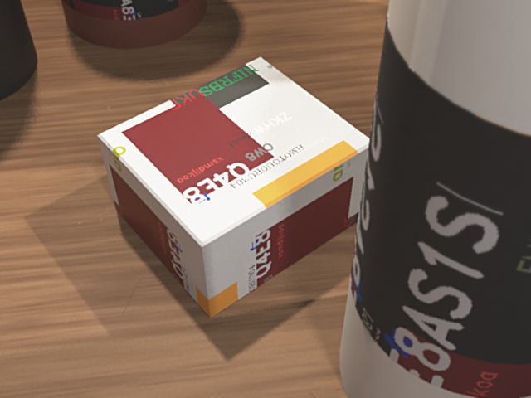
Comparing how far the spot at (358, 377) and the spot at (462, 265) are from the camera, the nearer is the spot at (462, 265).
Comparing how far the spot at (283, 65) and the box at (236, 180) are from the camera, the nearer is the box at (236, 180).
Comparing how far the spot at (358, 240) and the spot at (328, 277) are from the camera, the nearer is the spot at (358, 240).
The estimated depth of the spot at (353, 151) from the camera is 8.2 inches.
The box at (236, 180) and the spot at (358, 240) sit about 2.2 inches from each other.
The estimated depth of the spot at (183, 143) from the camera is 8.3 inches.
The direct distance between the spot at (328, 277) and the spot at (462, 265) works out to 4.0 inches.
